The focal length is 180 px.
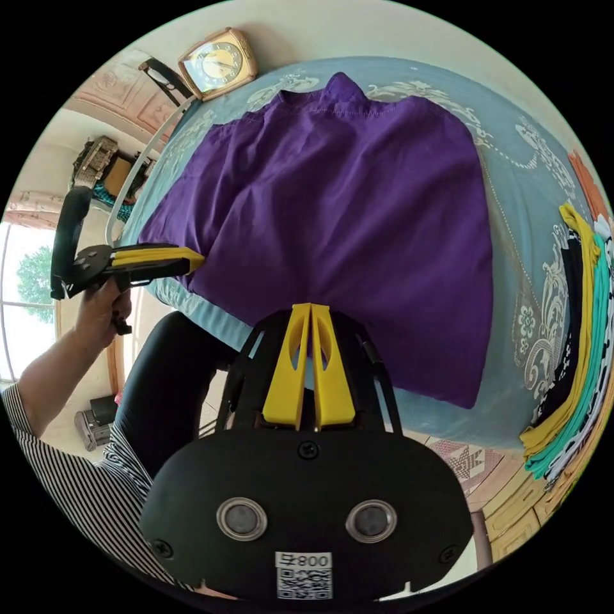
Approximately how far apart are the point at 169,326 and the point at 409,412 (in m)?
0.437

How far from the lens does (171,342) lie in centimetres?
28.7

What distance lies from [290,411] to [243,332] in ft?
0.636

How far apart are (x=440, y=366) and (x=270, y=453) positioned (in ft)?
0.602

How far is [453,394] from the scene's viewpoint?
0.484 feet

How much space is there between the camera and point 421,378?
0.158m

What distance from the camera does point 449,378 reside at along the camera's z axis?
0.148 meters

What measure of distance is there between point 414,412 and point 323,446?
7.40 inches

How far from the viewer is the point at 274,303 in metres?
0.201

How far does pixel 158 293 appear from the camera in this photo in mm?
326

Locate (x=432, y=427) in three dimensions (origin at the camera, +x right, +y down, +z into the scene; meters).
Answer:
(0.154, 0.148, 0.166)

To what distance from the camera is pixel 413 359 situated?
159mm

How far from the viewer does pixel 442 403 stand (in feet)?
0.507

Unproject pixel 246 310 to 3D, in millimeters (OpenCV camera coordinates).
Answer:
(-79, 0, 214)

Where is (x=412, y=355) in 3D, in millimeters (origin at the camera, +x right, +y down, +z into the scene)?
(103, 45, 160)

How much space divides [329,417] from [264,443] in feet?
0.084

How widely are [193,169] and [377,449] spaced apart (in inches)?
21.73

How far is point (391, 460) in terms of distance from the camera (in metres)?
0.040
